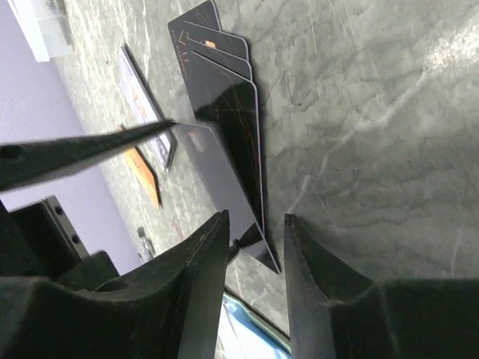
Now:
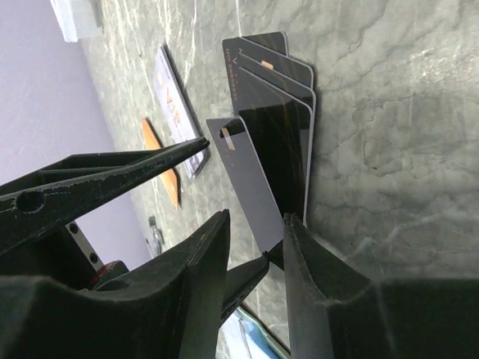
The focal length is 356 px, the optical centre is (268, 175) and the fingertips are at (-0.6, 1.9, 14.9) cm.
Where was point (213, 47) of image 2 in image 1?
[162, 32]
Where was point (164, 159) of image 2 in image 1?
[133, 132]
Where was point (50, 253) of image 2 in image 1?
[38, 243]
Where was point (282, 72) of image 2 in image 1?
[223, 49]
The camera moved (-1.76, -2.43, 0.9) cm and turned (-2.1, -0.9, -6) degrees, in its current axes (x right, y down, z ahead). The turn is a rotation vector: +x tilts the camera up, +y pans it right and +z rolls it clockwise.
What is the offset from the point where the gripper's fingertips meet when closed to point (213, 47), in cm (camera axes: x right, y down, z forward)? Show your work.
In image 1: (162, 32)
Lens distortion: small
Corrected for the turn = (162, 32) rotated by (2.1, 0.9, 6) degrees = (183, 7)
Shift in y = 7 - 47 = -40 px
Pixels from centre = 7 - 175 = -168 px
Depth = (focal length × move down - pixels from centre × move ahead) / shift = (356 × (-2.43) - (-168) × 0.9) / (-40) = (-865.08 - (-151.2)) / (-40) = -713.88 / (-40) = 17.8 cm
Right of the camera = (x - centre x) × depth / focal length = (213 - 268) × 17.8 / 356 = -2.8 cm
Down from the camera = (y - centre y) × depth / focal length = (47 - 175) × 17.8 / 356 = -6.4 cm
From the fingertips = (right, down, depth) - fingertips = (-2.8, -6.4, 17.8) - (-0.6, 1.9, 14.9) = (-2.2, -8.3, 2.9) cm
Between the fingers? no
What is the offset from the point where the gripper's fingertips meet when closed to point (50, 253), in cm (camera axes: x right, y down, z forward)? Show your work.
In image 1: (38, 243)
Lens distortion: small
Corrected for the turn = (38, 243) rotated by (2.1, 0.9, 6) degrees = (42, 205)
Shift in y = 205 - 253 = -48 px
Pixels from centre = 205 - 175 = 30 px
Depth = (focal length × move down - pixels from centre × move ahead) / shift = (356 × (-2.43) - 30 × 0.9) / (-48) = (-865.08 - 27) / (-48) = -892.08 / (-48) = 18.6 cm
Right of the camera ≈ -11.5 cm
Down from the camera ≈ 4.2 cm
From the fingertips = (right, down, depth) - fingertips = (-11.5, 4.2, 18.6) - (-0.6, 1.9, 14.9) = (-10.9, 2.3, 3.7) cm
Between the fingers? no
